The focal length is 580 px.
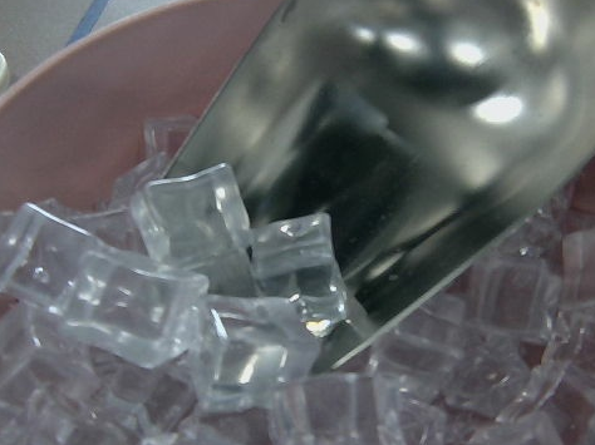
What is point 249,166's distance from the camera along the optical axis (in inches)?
7.13

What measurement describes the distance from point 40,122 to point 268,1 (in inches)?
3.65

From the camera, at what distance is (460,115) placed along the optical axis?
16.8cm

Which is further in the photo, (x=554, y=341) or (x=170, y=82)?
(x=170, y=82)

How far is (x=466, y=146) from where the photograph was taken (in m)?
0.168

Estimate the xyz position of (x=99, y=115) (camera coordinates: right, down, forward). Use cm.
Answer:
(-7.0, -3.8, 20.9)

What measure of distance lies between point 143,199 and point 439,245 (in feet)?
0.283

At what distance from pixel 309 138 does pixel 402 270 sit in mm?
48

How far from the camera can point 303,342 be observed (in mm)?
150

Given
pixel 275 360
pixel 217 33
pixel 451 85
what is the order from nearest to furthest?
pixel 275 360 → pixel 451 85 → pixel 217 33

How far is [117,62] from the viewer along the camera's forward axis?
20.7 centimetres

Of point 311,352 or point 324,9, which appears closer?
point 311,352

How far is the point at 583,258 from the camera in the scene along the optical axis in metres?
0.184

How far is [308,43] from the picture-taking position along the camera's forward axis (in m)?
0.176

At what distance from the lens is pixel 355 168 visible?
0.566 feet

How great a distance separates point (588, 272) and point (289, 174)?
0.098 m

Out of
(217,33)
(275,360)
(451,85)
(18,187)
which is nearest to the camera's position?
(275,360)

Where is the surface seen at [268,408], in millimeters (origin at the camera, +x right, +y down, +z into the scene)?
(-7, 46, 144)

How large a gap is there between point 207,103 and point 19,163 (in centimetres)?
7.5

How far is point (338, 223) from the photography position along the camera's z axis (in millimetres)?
172

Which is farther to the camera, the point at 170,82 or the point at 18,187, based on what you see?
the point at 170,82

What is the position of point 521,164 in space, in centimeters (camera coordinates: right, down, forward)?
(6.3, -1.6, 16.5)

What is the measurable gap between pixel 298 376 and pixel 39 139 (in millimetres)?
118
